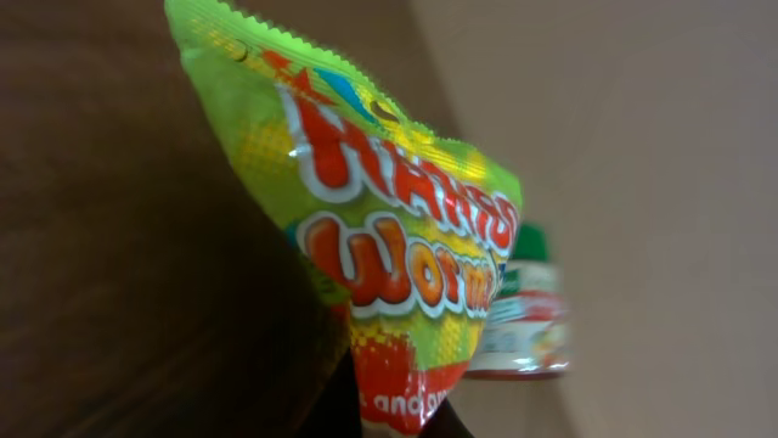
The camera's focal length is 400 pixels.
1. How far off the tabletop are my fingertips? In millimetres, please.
I'd estimate 62 mm.
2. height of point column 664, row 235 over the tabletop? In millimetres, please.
It's 135 mm up.
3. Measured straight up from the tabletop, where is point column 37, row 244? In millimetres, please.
It's 0 mm up.
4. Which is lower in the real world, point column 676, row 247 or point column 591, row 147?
It's point column 591, row 147.
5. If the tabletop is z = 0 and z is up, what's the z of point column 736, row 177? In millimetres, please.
It's 199 mm up.
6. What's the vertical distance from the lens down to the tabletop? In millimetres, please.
The camera is at 121 mm.
